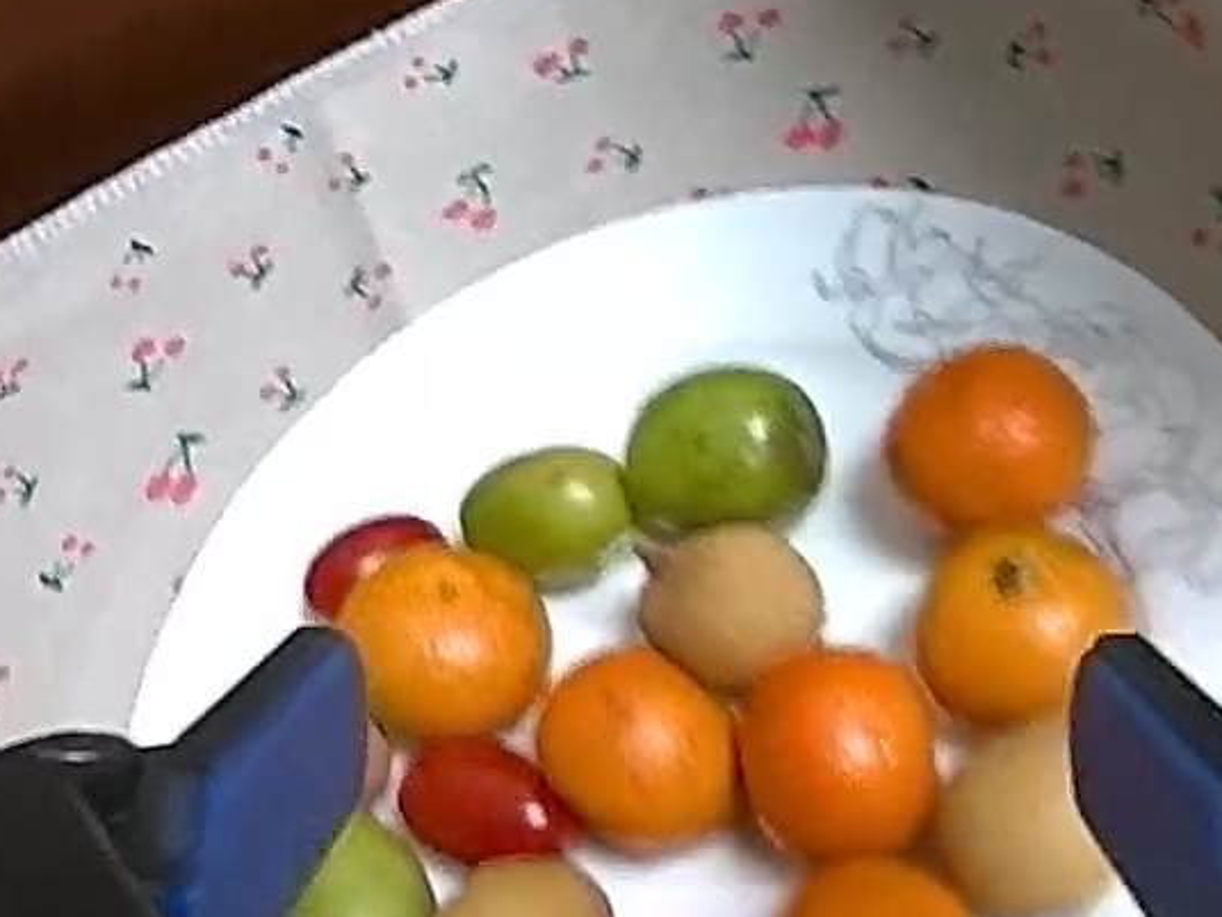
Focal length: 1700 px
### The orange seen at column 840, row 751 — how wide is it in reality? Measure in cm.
2.8 cm.

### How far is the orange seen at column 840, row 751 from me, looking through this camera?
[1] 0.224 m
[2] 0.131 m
[1] 0.224 m

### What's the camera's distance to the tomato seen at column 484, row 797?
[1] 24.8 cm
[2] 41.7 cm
[1] 24.8 cm

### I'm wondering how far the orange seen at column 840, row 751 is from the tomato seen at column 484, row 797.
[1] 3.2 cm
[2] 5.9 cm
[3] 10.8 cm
[2] 5.9 cm

